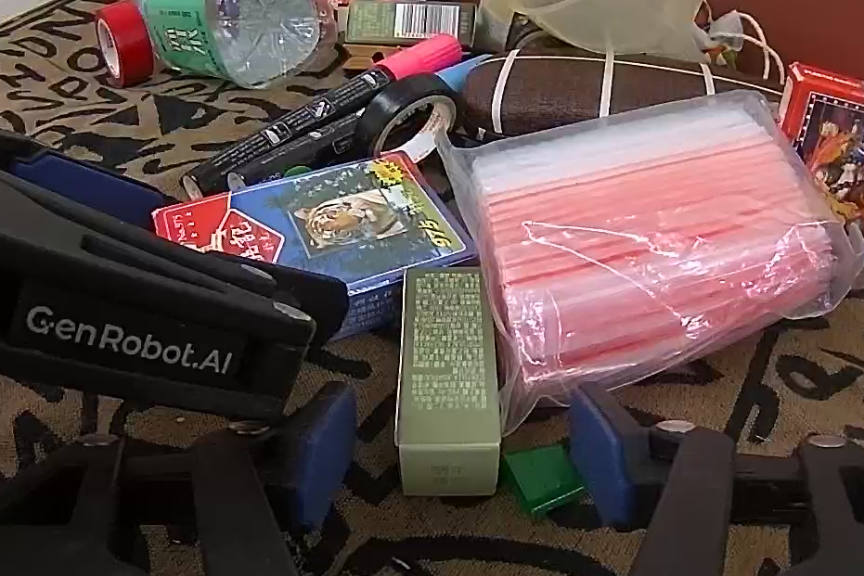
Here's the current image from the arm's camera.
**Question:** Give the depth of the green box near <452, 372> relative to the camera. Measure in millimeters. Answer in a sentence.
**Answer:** Looking through the camera, the green box near <452, 372> is about 159 millimeters away.

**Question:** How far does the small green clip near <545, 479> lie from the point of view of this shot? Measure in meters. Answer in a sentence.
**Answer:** The distance from the camera to the small green clip near <545, 479> is 0.15 meters.

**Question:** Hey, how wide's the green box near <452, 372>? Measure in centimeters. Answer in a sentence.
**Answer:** The width across the green box near <452, 372> works out to 2 centimeters.

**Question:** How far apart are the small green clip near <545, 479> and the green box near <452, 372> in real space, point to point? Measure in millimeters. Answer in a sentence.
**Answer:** From the small green clip near <545, 479> to the green box near <452, 372> it is 33 millimeters.

